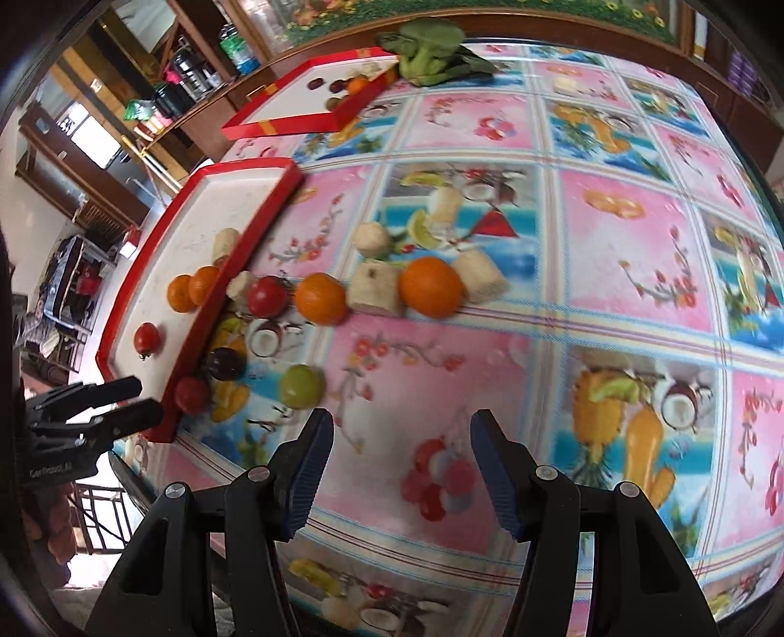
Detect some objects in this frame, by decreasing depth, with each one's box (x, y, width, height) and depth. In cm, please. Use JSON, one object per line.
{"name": "orange fruit", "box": [346, 76, 24, 19], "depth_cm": 28.6}
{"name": "white tray with red rim", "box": [96, 158, 207, 283], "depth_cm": 28.6}
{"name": "beige cylindrical vegetable piece", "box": [212, 228, 28, 39], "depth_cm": 23.1}
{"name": "red round fruit", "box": [134, 322, 27, 38], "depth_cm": 22.4}
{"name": "orange fruit", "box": [167, 274, 29, 39], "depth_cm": 22.3}
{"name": "orange fruit", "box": [188, 265, 31, 42], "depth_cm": 21.2}
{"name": "beige cylindrical vegetable piece", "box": [226, 270, 32, 41], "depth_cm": 21.1}
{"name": "red round fruit", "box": [246, 276, 44, 42], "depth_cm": 19.9}
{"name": "beige cylindrical vegetable piece", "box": [353, 222, 38, 37], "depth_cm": 19.6}
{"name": "dark purple round fruit", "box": [207, 347, 38, 34], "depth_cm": 19.4}
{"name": "red round fruit", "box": [174, 376, 36, 39], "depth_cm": 19.0}
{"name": "orange fruit", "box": [294, 272, 54, 53], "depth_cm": 17.7}
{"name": "green round fruit", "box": [278, 364, 47, 45], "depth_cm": 16.9}
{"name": "beige cylindrical vegetable piece", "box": [347, 260, 56, 56], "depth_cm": 16.2}
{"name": "beige cylindrical vegetable piece", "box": [451, 250, 58, 54], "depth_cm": 15.9}
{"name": "orange fruit", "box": [398, 256, 66, 63], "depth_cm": 15.9}
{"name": "red round fruit", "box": [414, 439, 31, 36], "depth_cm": 15.7}
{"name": "red round fruit", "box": [419, 484, 27, 38], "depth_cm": 14.4}

